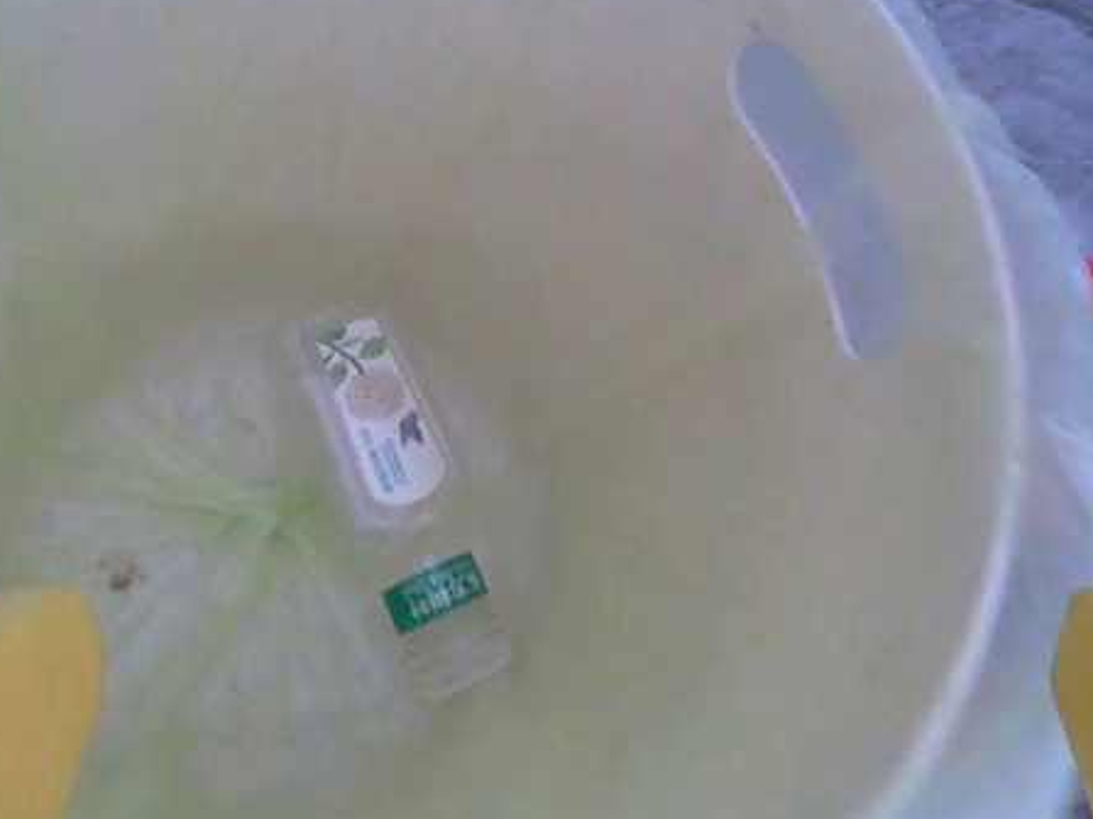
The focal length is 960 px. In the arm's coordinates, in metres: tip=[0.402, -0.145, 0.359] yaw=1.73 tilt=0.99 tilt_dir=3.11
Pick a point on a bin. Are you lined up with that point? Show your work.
Bin: pixel (698, 429)
Spot straight below the gripper: (344, 774)
Offset right in the image ≈ 0.085 m
Offset up in the image ≈ 0.090 m
Image right, in the arm's axes = (cos(yaw), sin(yaw)) = (cos(1.73), sin(1.73)) = (-0.159, 0.987)
Image up, in the arm's axes = (-sin(yaw), cos(yaw)) = (-0.987, -0.159)
Move = offset right · image right + offset up · image up = 0.085 · (-0.159, 0.987) + 0.090 · (-0.987, -0.159) = (-0.102, 0.070) m
Goal = tip + move = (0.402, -0.145) + (-0.102, 0.070) = (0.300, -0.075) m
Distance to move = √((-0.102)² + 0.070²) = 0.124 m
Lined up (within 0.02 m)? 0.124 ≥ 0.02, so no
